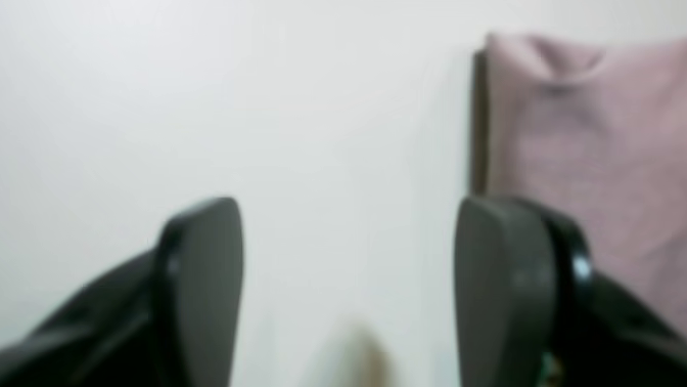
The camera sees the surface at (0, 371) at a depth of 6.3 cm.
How much farther the surface at (605, 174) is than the surface at (39, 17) from the camera: 4.7 cm.
Seen from the camera, the surface at (673, 24) lies at a depth of 21.5 cm.
